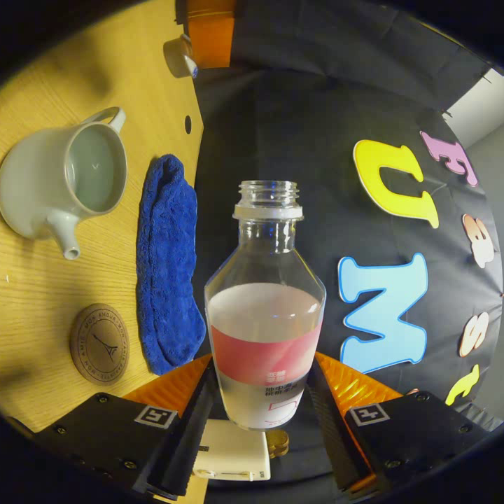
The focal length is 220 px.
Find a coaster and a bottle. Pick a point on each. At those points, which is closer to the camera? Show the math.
Coaster: pixel (99, 338), depth ≈ 15.3 cm
Bottle: pixel (263, 291), depth ≈ 9.2 cm
Comparison: 9.2 < 15.3
Answer: bottle
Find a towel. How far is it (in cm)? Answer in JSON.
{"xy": [170, 320], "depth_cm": 26.4}
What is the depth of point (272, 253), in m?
0.098
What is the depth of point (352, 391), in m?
0.084
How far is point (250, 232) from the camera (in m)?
0.097
